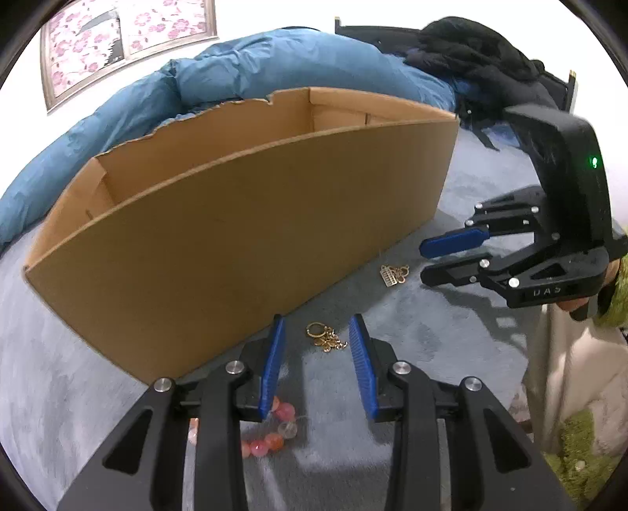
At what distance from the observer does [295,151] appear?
0.087 meters

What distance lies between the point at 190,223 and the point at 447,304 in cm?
17.1

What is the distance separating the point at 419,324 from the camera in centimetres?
15.0

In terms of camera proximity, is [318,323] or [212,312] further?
[318,323]

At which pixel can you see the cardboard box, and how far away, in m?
(243, 220), 0.093 m

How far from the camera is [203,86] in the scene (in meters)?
0.396

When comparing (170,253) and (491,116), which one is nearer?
(170,253)

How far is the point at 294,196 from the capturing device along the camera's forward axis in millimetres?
102

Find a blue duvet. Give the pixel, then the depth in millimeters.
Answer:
(255, 71), 354 millimeters

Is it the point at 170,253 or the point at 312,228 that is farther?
the point at 312,228

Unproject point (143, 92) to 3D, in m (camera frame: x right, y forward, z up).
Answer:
(-0.419, 0.365, 0.424)

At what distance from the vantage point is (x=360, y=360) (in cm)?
9.0

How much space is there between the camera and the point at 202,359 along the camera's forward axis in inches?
5.11

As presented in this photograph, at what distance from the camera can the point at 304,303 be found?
0.545 ft

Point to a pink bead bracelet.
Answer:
(272, 437)

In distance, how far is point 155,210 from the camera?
2.61 inches

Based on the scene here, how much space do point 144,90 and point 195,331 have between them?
635 millimetres

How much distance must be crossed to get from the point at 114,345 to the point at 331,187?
13.2cm

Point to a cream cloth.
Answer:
(569, 393)

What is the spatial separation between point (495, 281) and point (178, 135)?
12.77 inches

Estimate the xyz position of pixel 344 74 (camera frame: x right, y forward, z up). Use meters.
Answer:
(0.060, 0.365, 0.372)
